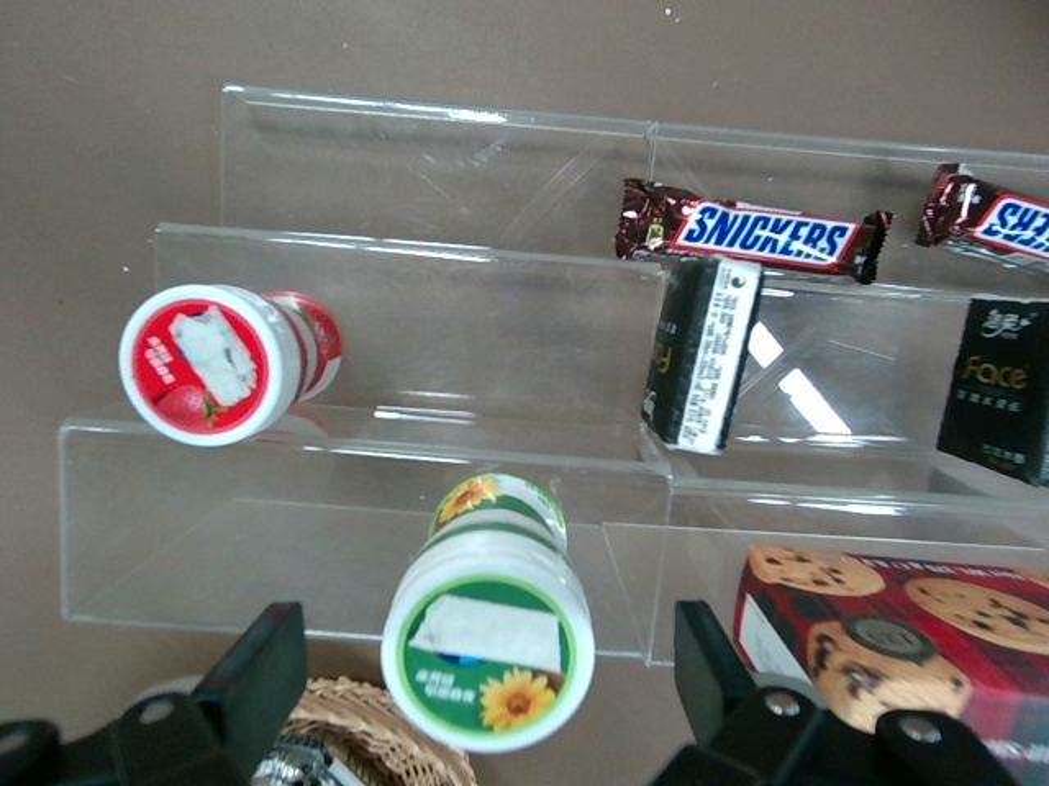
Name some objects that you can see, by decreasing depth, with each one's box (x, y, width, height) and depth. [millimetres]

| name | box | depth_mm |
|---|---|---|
| clear acrylic display shelf | [59, 87, 990, 576] | 372 |
| wicker basket | [285, 678, 192, 108] | 372 |
| Snickers chocolate bar | [915, 164, 134, 105] | 337 |
| Snickers chocolate bar | [616, 178, 277, 105] | 333 |
| black small box | [938, 295, 111, 190] | 262 |
| black small box | [643, 257, 119, 197] | 238 |
| red white plastic jar | [120, 285, 221, 160] | 207 |
| red cookie box | [734, 545, 315, 241] | 182 |
| green white plastic jar | [382, 473, 213, 280] | 157 |

